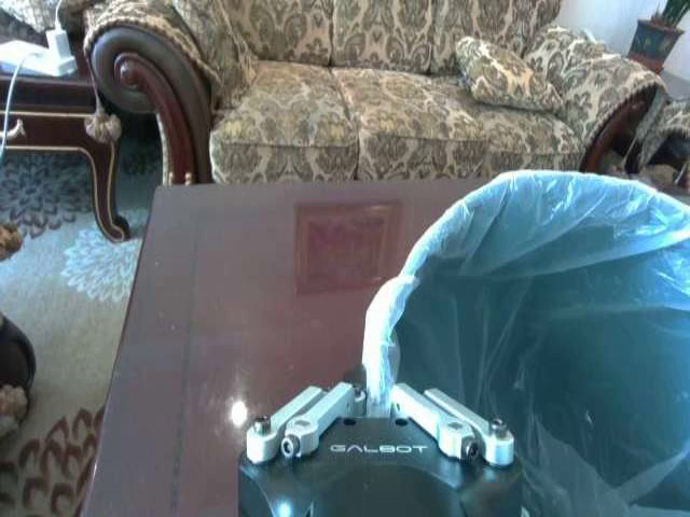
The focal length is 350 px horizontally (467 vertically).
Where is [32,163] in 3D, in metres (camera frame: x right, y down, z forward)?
(-1.432, -0.336, 1.589)

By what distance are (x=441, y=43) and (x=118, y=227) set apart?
65.19 inches

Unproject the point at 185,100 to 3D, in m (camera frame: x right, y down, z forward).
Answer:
(-0.541, -0.402, 1.165)

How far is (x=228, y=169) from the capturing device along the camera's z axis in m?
1.247

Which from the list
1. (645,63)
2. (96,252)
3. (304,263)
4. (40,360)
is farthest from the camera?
(645,63)

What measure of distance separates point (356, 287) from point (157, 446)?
0.397 metres

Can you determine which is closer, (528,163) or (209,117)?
(209,117)

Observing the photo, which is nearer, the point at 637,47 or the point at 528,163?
the point at 528,163

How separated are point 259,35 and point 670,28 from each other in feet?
8.374

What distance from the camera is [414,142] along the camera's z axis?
138.0 centimetres

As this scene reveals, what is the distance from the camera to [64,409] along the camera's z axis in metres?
1.021

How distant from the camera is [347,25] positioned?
169.8 cm

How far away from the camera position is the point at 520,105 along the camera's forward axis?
163.9 cm

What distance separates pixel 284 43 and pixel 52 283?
119.2cm

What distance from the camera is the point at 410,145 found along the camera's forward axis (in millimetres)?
1381

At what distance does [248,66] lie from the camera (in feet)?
4.628

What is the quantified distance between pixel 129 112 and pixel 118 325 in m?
0.539

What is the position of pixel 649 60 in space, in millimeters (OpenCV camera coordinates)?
(1994, -999, 2312)

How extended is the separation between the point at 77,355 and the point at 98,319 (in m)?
0.116

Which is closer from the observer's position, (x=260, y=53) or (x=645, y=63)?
(x=260, y=53)

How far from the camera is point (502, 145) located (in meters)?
1.501

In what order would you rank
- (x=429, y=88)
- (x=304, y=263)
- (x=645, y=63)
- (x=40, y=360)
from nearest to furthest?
(x=304, y=263) → (x=40, y=360) → (x=429, y=88) → (x=645, y=63)

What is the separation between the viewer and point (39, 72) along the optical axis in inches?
44.11
